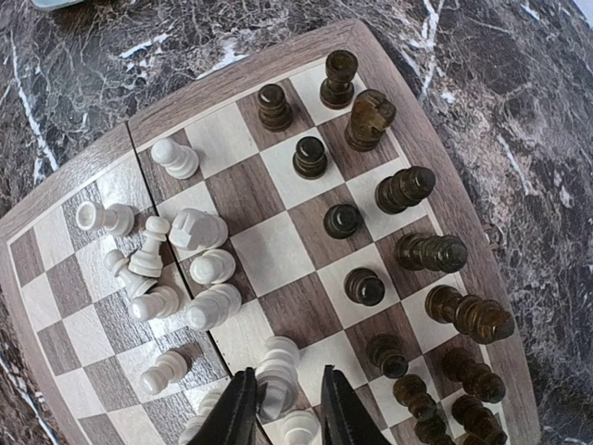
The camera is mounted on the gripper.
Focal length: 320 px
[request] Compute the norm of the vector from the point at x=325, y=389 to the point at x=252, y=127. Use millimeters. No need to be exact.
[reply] Roughly 119 millimeters
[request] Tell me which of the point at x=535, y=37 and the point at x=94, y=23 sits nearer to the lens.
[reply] The point at x=535, y=37
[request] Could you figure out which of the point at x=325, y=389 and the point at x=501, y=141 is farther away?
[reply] The point at x=501, y=141
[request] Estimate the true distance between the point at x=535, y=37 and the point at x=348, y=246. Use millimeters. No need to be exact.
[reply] Roughly 230 millimeters
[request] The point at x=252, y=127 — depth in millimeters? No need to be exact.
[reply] Roughly 149 millimeters
